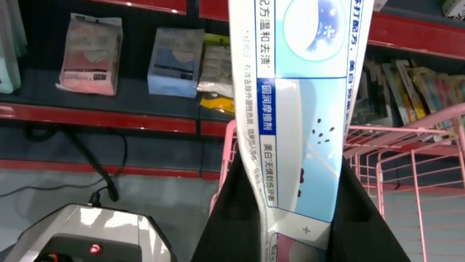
The real-world width of the toothpaste box near [177, 50] is close to 109 millimeters.
The estimated depth of the toothpaste box near [177, 50] from the camera is 652 millimeters.
